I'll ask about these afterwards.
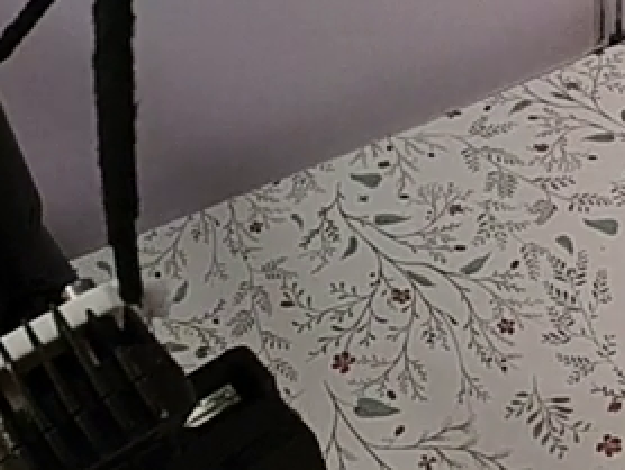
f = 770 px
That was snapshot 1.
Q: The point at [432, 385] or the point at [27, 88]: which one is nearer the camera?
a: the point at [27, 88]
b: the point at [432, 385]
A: b
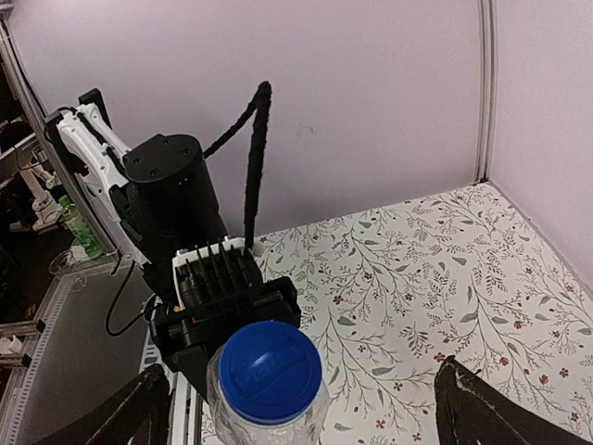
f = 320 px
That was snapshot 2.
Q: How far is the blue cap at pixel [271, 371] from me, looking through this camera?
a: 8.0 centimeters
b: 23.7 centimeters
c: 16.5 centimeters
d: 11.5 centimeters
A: a
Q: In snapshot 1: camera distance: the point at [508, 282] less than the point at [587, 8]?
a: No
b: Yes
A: b
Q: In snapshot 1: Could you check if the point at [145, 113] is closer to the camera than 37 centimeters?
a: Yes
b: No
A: b
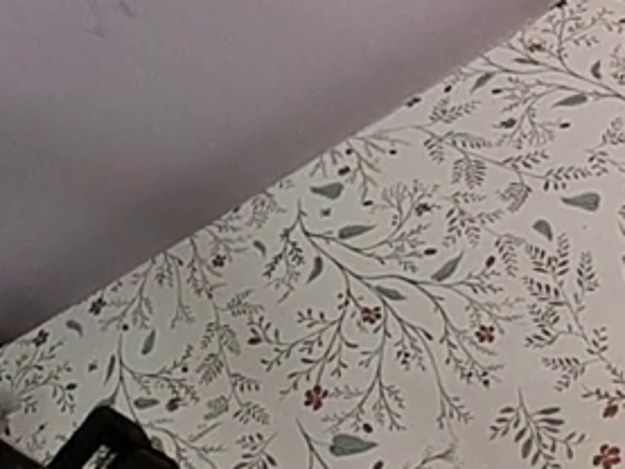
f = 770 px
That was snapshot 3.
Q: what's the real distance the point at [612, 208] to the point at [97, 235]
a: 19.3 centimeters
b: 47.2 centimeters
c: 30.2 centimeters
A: b
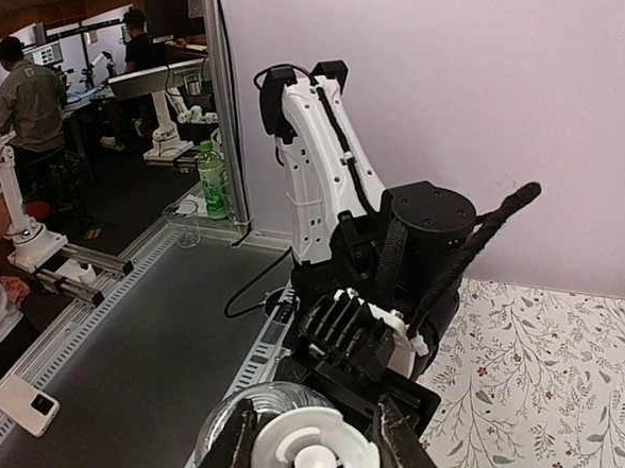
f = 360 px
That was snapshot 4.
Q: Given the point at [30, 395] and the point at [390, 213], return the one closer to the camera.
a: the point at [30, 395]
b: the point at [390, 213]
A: b
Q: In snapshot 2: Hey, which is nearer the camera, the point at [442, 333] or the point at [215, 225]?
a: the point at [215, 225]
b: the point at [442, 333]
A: a
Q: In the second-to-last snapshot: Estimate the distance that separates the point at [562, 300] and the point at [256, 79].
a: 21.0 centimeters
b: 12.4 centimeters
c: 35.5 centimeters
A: c
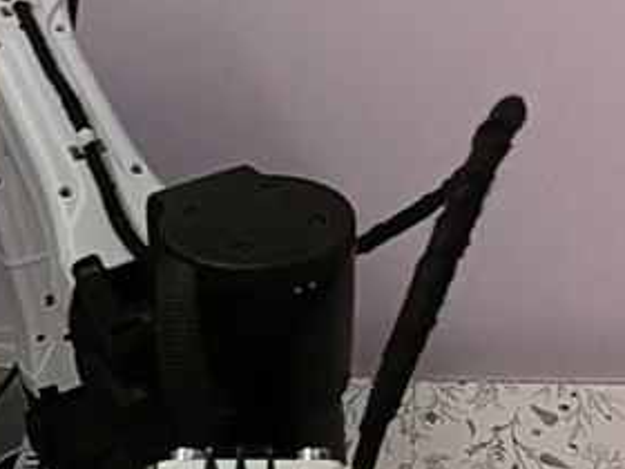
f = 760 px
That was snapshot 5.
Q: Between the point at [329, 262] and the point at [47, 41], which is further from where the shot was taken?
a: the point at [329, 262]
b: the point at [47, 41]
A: b
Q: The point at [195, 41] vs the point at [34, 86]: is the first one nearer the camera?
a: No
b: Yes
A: a
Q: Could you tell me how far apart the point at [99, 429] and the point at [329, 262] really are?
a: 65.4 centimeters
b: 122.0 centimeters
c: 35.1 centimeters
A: c
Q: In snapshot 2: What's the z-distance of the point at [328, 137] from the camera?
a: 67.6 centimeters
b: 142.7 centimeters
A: a
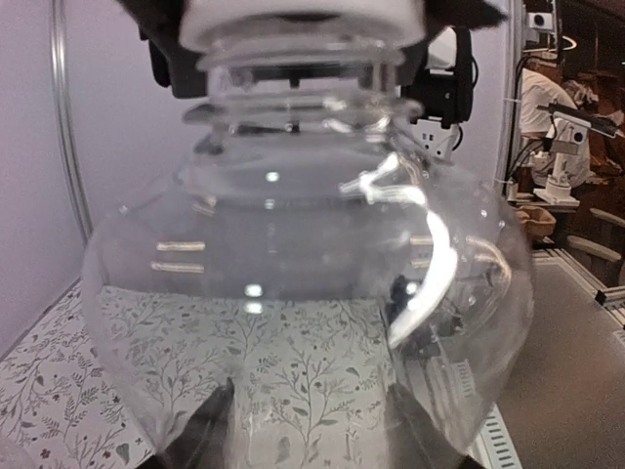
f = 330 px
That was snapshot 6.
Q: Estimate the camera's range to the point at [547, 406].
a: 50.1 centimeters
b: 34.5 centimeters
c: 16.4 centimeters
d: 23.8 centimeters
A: b
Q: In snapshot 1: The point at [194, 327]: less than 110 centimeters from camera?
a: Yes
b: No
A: a
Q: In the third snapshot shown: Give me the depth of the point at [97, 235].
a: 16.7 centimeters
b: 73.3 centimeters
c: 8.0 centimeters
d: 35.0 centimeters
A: b
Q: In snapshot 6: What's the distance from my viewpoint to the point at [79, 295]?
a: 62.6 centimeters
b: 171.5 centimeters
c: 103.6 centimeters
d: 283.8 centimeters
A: a
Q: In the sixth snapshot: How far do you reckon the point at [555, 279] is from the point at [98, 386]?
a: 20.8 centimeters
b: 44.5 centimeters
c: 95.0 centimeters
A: c
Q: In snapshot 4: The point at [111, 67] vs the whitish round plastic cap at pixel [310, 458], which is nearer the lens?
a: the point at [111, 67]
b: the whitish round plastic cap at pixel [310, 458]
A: b
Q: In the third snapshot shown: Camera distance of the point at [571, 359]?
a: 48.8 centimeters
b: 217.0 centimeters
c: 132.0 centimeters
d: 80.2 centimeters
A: a
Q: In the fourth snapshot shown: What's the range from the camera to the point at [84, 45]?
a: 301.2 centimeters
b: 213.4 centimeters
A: a
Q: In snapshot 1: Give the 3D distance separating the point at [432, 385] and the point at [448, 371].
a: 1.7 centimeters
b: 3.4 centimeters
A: a
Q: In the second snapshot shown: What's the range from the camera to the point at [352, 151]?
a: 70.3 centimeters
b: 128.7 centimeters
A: a
